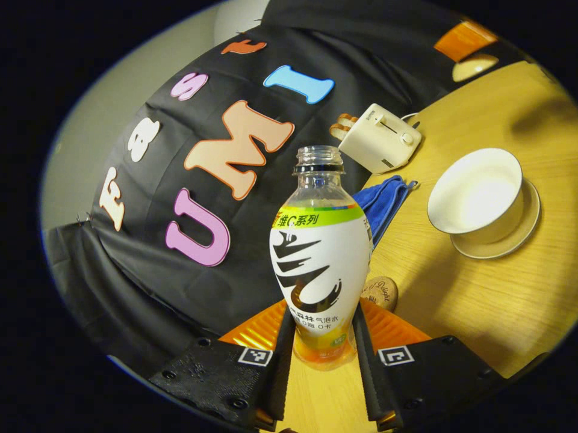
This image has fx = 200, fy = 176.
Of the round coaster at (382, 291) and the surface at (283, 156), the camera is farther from the surface at (283, 156).
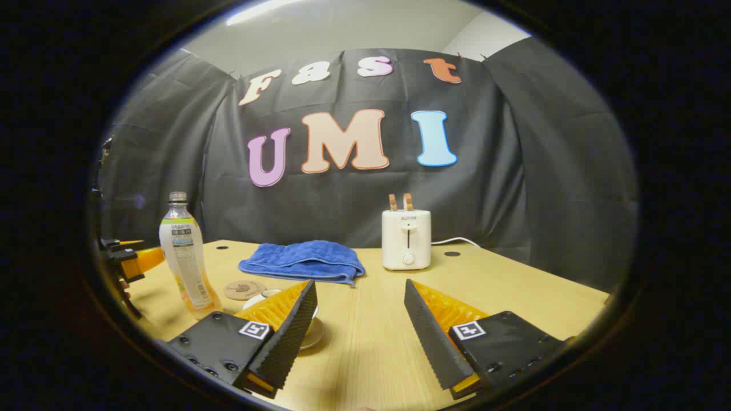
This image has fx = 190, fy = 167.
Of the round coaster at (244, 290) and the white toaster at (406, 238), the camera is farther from the white toaster.
